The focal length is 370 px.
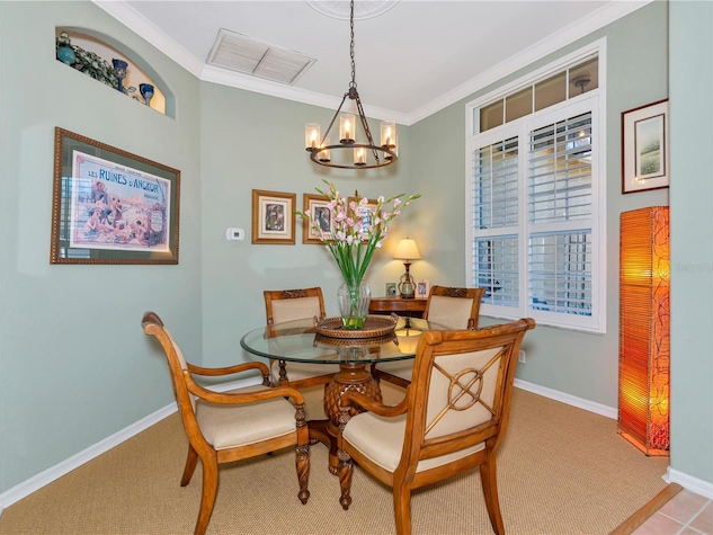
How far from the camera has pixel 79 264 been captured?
2245 millimetres

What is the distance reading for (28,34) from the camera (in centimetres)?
196

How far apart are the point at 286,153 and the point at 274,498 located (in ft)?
10.0

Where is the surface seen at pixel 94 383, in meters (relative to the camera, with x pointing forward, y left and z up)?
(2.35, 1.68, -0.74)

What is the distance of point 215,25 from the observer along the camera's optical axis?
9.14ft

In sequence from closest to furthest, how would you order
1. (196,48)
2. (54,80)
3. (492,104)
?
(54,80) → (196,48) → (492,104)

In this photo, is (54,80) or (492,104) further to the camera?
(492,104)

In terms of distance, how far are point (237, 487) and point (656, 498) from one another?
2.17 m

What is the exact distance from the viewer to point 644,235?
7.69 feet

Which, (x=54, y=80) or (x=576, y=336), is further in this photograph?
(x=576, y=336)

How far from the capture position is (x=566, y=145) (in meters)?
3.04

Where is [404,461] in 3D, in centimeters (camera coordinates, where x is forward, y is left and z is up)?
(133, -18, -70)

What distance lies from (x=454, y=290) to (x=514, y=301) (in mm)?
887

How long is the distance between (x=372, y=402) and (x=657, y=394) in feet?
6.36

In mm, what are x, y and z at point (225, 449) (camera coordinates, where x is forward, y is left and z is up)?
(1617, 576, -805)

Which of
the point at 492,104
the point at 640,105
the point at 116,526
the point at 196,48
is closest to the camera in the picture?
the point at 116,526

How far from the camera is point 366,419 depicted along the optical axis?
1684mm

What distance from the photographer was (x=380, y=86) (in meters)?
3.79

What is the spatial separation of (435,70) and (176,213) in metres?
2.71

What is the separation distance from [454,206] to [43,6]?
3.55 m

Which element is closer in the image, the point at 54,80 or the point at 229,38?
the point at 54,80

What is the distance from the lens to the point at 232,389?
347cm

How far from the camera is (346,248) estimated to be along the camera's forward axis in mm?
2244
